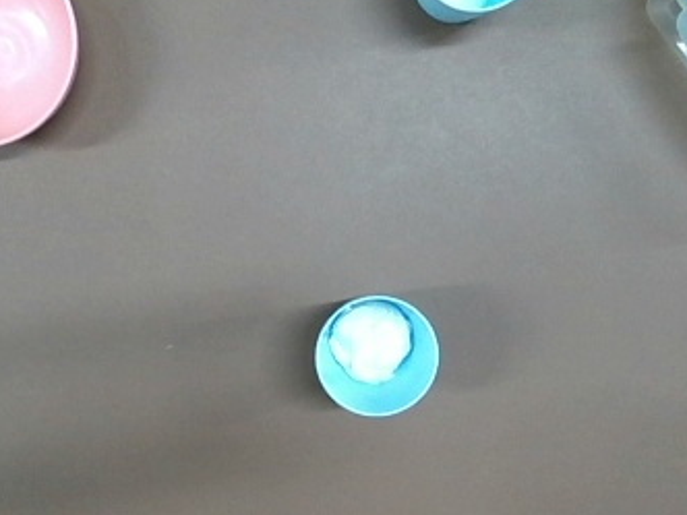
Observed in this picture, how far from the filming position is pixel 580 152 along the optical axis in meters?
0.573

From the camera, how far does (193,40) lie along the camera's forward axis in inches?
22.07

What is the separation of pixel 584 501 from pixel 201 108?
40.0 centimetres

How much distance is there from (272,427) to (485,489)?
166mm

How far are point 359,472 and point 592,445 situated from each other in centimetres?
17.4

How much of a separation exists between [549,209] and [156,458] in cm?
33.8

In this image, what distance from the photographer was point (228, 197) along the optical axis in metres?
0.569

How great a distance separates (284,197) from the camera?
0.570 metres

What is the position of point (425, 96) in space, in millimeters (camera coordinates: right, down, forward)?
(56, -110, 567)

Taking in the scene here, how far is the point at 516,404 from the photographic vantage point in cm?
58.5

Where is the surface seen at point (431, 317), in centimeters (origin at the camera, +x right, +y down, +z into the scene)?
(6.3, 4.4, 57.9)

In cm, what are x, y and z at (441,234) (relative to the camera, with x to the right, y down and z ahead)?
(6.9, -1.5, 57.5)

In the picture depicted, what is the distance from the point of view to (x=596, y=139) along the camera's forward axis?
0.572m

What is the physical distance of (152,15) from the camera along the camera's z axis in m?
0.558

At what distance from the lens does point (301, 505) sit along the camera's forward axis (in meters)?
0.586

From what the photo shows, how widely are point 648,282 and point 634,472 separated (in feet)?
0.467

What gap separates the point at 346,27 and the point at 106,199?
0.671 ft

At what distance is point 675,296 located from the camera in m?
0.581
